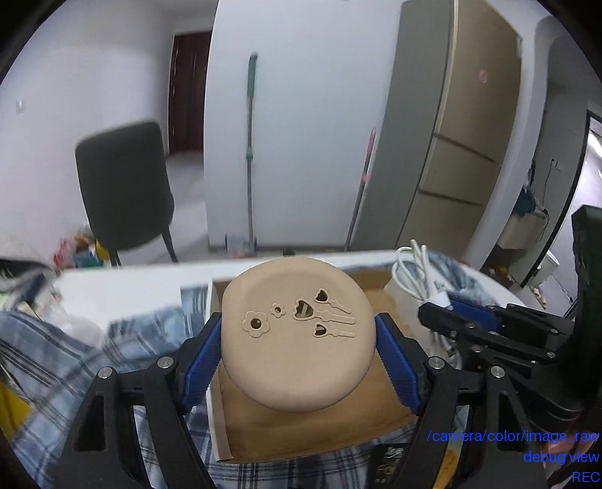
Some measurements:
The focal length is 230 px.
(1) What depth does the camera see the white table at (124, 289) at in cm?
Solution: 25.8 centimetres
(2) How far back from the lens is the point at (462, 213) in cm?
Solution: 94.1 centimetres
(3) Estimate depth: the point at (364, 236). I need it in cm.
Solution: 141.0 centimetres
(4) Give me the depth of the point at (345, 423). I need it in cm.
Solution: 17.3 centimetres
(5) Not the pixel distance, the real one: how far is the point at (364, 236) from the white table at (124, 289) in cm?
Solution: 133.4 centimetres
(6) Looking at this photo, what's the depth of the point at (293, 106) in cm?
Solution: 99.5 centimetres
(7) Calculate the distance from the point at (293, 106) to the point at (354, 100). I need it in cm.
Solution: 32.7 centimetres
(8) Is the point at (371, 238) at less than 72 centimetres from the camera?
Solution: No
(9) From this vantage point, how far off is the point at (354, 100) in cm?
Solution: 100.1 centimetres
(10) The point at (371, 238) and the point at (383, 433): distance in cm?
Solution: 126.1 centimetres
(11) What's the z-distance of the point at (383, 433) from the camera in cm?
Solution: 13.7 centimetres
